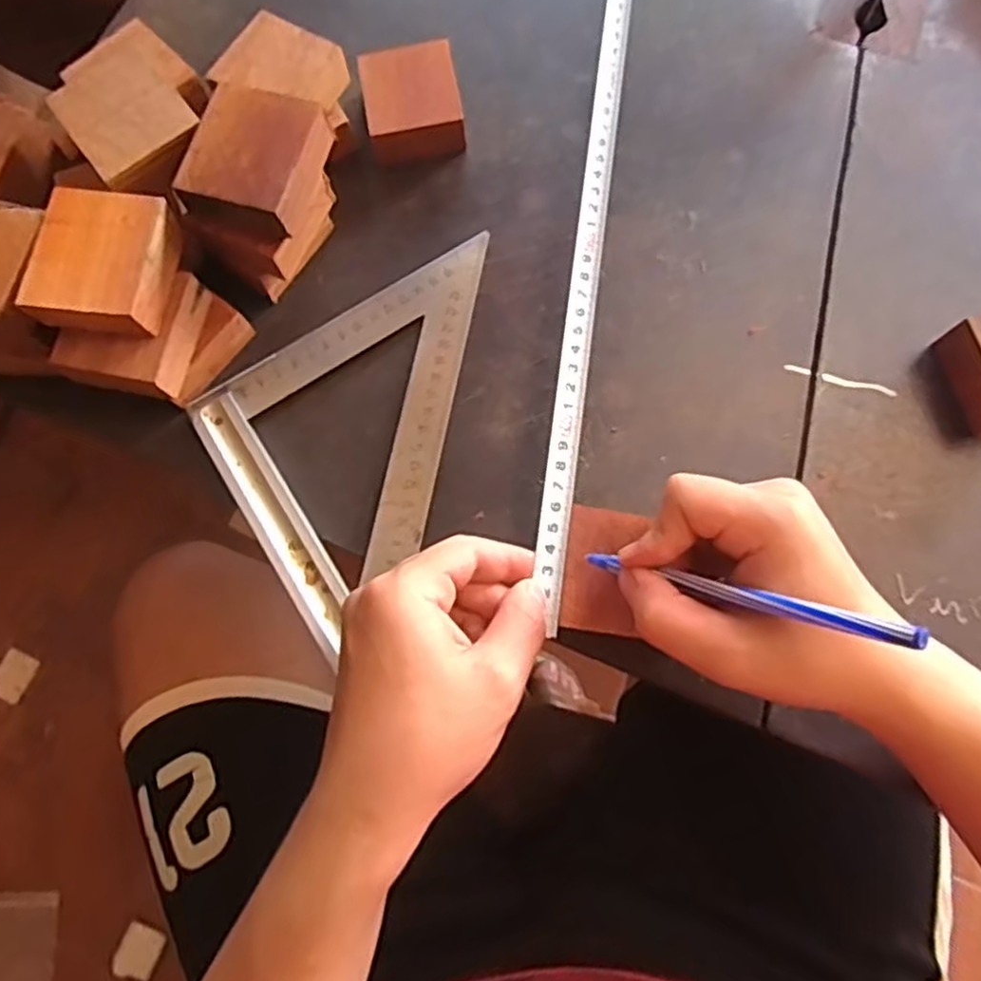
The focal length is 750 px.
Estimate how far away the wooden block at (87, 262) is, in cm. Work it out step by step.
Edges: (27, 262), (179, 262)
Real size ≈ 7.2 cm
Apparent size = 179 - 27 = 152 px
Depth = focal length × real size / apparent size = 750 × 7.2 / 152 = 35.5 cm
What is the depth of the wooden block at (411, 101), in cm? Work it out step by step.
Edges: (401, 46), (420, 162)
Real size ≈ 7.0 cm
Apparent size = √((420 - 401)² + (162 - 46)²) = 118 px
Depth = focal length × real size / apparent size = 750 × 7.0 / 118 = 44.5 cm
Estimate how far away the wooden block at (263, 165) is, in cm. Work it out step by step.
Edges: (280, 95), (228, 226)
Real size ≈ 7.0 cm
Apparent size = √((280 - 228)² + (226 - 95)²) = 141 px
Depth = focal length × real size / apparent size = 750 × 7.0 / 141 = 37.2 cm
